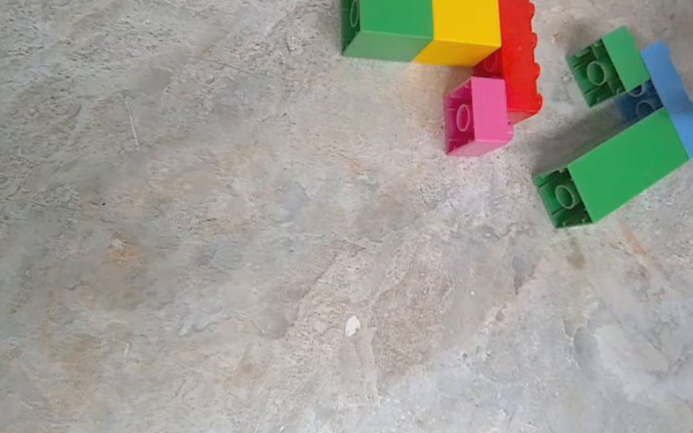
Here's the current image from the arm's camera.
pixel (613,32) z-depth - 0.32 m.
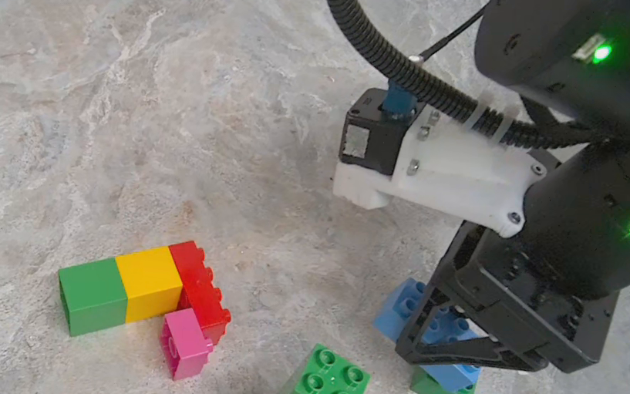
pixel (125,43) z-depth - 0.49 m.
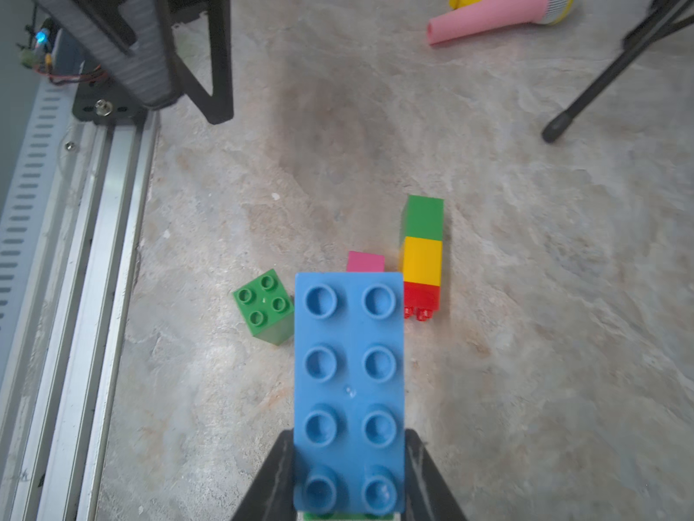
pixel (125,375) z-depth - 0.25 m.
